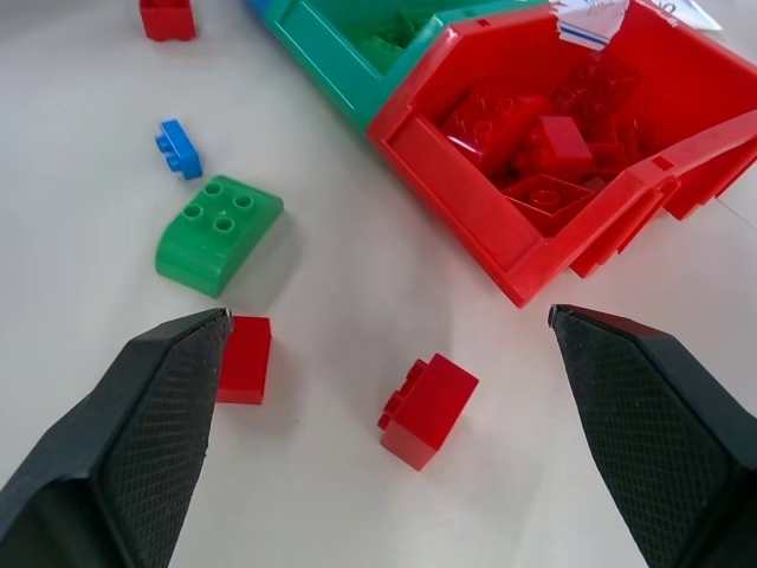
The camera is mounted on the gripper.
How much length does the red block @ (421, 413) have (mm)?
Around 41 millimetres long.
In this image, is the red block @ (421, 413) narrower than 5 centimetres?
yes
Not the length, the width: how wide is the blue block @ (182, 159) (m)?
0.015 metres, roughly.
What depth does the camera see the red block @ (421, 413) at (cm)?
About 16.8 centimetres.
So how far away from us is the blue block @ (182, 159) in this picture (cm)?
23.6 centimetres from the camera.
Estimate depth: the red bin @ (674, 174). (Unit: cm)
Close to 18.5 centimetres.
